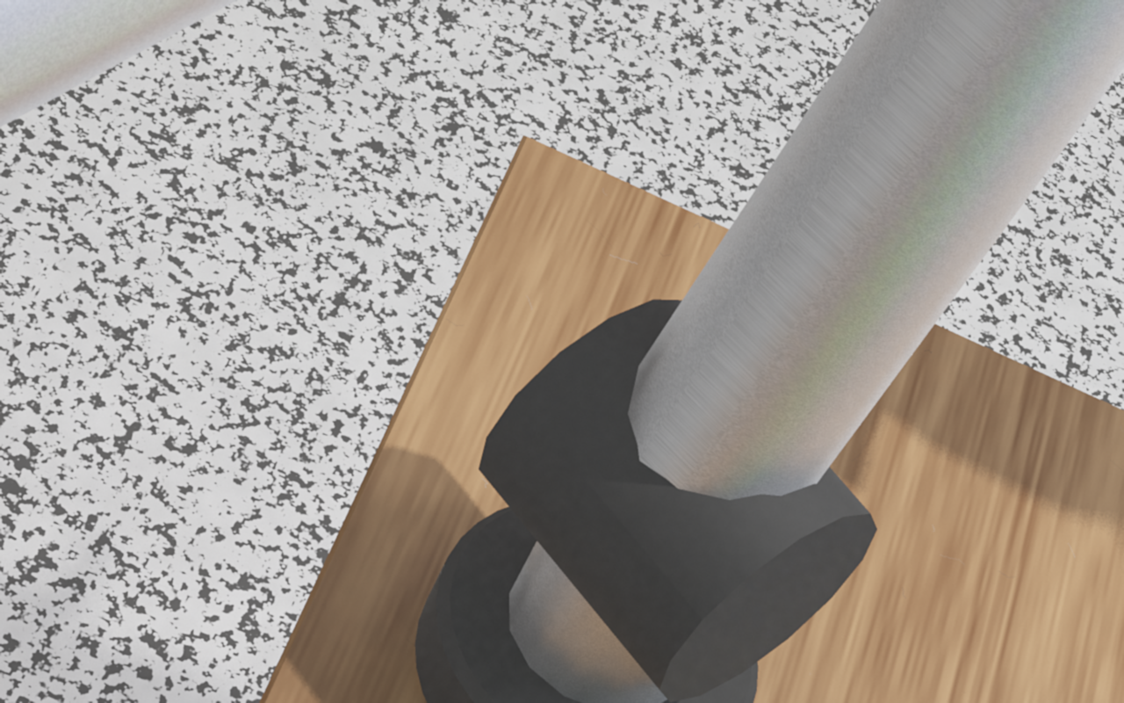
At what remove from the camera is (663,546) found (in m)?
0.998

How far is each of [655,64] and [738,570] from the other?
1586 millimetres

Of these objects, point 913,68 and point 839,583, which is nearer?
point 913,68

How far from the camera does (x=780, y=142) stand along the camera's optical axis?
8.299 ft

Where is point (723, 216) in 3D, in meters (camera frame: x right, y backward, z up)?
(0.130, -2.449, 0.108)

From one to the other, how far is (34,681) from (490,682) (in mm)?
943

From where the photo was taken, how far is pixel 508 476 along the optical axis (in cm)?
103.8

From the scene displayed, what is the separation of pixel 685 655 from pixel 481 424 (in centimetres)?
21.4

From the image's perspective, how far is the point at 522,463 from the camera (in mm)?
1029

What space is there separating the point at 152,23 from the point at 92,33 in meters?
0.015

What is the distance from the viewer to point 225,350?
218.9cm

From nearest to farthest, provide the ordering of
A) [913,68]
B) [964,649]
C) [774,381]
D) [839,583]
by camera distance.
[913,68] < [774,381] < [839,583] < [964,649]

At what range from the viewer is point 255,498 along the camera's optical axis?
2111 mm

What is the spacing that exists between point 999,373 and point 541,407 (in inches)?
13.72

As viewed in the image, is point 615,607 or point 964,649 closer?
point 615,607

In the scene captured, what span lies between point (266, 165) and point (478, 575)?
125.5 centimetres

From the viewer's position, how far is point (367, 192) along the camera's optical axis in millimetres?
2337

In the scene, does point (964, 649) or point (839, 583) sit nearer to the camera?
point (839, 583)

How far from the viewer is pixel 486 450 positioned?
104.2 centimetres

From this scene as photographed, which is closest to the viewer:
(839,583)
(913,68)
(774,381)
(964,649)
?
(913,68)

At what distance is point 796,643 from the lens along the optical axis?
1176mm

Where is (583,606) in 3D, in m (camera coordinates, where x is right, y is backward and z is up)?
(0.007, -1.049, -0.088)

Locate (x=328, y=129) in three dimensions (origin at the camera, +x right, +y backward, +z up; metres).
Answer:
(-0.181, -2.368, 0.172)
